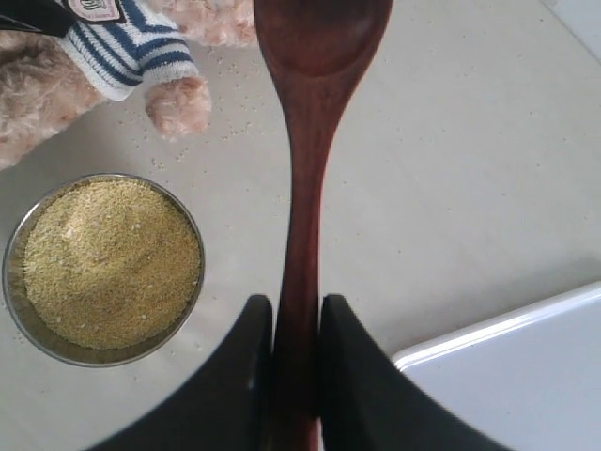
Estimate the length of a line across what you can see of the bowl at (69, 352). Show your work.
Real size ~ 13.7 cm
Opposite edges: (103, 174), (103, 366)
Size in the image = 366 - 174 = 192 px
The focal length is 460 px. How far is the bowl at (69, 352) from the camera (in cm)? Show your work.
Distance from the camera = focal length * real size / size in the image = 460 * 13.7 / 192 = 32.8 cm
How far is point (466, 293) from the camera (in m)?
0.421
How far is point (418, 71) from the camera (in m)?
0.445
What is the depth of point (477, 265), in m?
0.426
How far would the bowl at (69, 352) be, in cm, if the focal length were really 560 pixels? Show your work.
Distance from the camera = focal length * real size / size in the image = 560 * 13.7 / 192 = 40.0 cm
